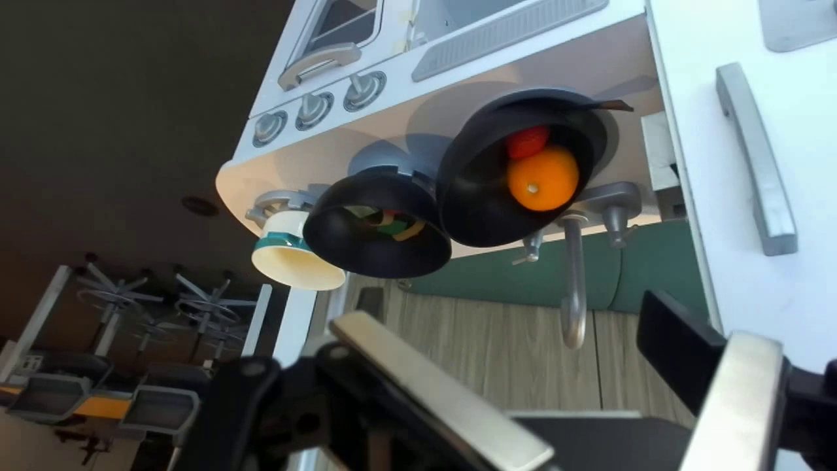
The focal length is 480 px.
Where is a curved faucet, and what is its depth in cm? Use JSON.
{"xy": [575, 288], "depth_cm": 52.5}
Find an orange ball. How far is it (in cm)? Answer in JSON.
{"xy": [545, 178], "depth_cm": 49.1}
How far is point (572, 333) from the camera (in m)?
0.537
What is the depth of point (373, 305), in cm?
14.1
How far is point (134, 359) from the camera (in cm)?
456.3
